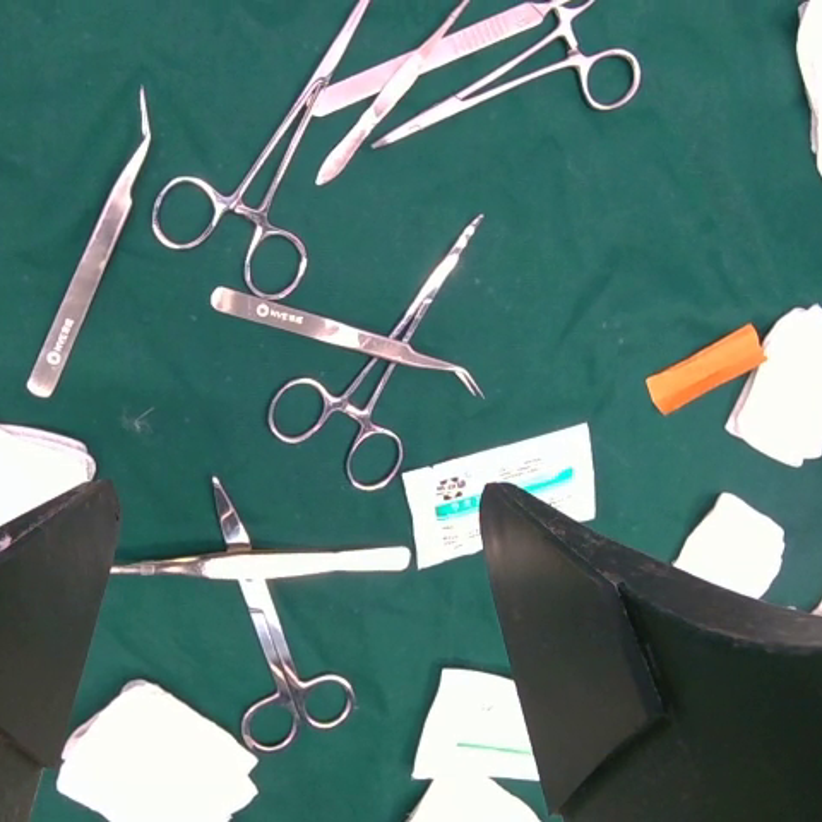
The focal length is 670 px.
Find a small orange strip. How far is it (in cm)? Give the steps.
Location: (735, 355)
Edge pixels: (653, 398), (759, 342)
Apparent span = sqrt((759 - 653)**2 + (398 - 342)**2) = 120 px
Physical span ~ 6.1 cm
Distance = focal length * physical span / apparent span = 670 * 6.1 / 120 = 34.1 cm
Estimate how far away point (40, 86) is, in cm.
24.0
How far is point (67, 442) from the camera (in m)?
0.264
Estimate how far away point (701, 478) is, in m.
0.336
